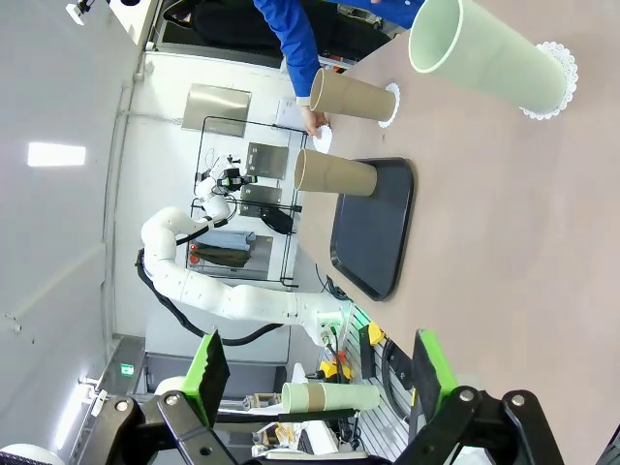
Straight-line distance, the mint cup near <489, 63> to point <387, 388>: 0.77 meters.
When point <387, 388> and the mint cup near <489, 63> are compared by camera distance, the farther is point <387, 388>.
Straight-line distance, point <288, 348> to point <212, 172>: 3.78 meters.
